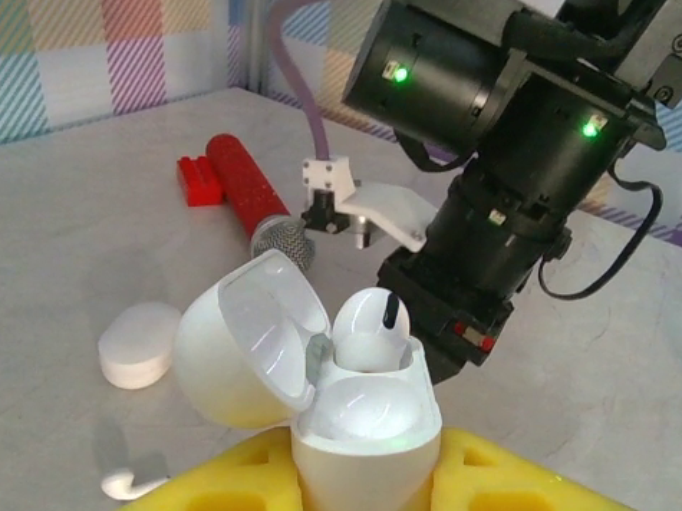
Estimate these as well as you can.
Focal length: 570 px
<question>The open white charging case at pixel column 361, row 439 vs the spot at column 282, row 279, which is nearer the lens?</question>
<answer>That's the open white charging case at pixel column 361, row 439.</answer>
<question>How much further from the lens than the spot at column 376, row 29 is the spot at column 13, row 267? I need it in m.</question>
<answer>I'd say 0.198 m.</answer>
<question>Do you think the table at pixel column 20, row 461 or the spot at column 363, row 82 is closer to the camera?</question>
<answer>It's the spot at column 363, row 82.</answer>
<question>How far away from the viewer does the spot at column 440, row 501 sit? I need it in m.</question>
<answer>Maybe 0.067 m.</answer>
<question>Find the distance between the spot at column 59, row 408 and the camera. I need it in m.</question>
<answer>About 0.319 m from the camera.</answer>
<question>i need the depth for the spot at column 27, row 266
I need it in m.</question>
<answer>Its depth is about 0.423 m.</answer>
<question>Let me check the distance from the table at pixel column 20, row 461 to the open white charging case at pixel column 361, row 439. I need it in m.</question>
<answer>0.283 m or so.</answer>
